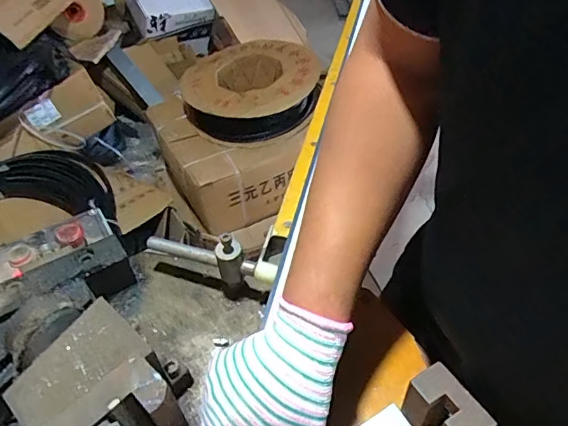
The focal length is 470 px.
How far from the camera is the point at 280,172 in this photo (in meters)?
1.527

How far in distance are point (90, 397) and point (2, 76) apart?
1.500 m

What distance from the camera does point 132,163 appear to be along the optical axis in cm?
198.1

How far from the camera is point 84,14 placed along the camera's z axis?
205.2cm

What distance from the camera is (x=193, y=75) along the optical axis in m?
1.576

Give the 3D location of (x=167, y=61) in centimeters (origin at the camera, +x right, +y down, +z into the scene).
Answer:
(-56.4, -73.2, 229.3)

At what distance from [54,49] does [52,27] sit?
0.179 metres

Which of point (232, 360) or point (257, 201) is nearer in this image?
point (232, 360)

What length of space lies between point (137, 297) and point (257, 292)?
0.140m

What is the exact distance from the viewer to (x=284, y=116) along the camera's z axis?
1.511 metres

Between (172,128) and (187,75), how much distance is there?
0.598 feet

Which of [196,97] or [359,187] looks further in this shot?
[196,97]

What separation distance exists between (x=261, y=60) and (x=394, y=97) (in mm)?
1399

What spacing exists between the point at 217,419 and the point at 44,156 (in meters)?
1.429

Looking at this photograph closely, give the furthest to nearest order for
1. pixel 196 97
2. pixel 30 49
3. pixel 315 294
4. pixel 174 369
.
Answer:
pixel 30 49 → pixel 196 97 → pixel 174 369 → pixel 315 294

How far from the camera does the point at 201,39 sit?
2435mm

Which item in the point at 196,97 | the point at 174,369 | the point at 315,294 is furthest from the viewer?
the point at 196,97

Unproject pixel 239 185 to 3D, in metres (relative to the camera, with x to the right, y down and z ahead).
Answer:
(-0.139, -0.084, 1.477)

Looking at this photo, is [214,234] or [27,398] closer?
[27,398]

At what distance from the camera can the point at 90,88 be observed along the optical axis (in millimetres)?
1711

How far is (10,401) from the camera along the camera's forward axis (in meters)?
0.374

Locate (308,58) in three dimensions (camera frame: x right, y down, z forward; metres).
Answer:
(0.086, -0.538, 1.642)

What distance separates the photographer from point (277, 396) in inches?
13.67
